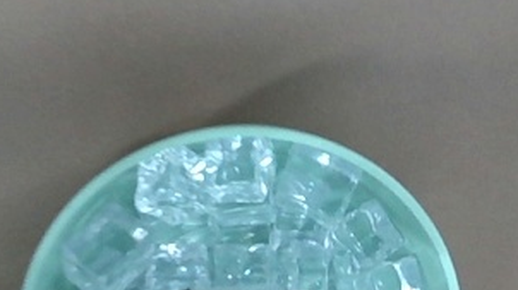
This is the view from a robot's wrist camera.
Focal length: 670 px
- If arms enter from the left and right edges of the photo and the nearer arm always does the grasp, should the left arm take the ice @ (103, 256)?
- Yes
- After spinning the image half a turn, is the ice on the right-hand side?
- Yes
